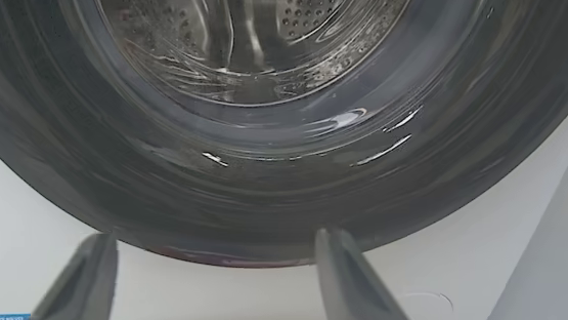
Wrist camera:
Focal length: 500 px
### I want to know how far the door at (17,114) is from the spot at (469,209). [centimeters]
Looks like 42 centimetres.

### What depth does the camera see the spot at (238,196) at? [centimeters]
42 centimetres, roughly.

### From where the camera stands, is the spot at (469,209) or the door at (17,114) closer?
Going with the door at (17,114).

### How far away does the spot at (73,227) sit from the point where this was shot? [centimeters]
Depth: 43 centimetres.

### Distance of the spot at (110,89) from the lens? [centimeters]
I'd estimate 38 centimetres.

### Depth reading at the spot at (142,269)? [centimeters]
About 47 centimetres from the camera.

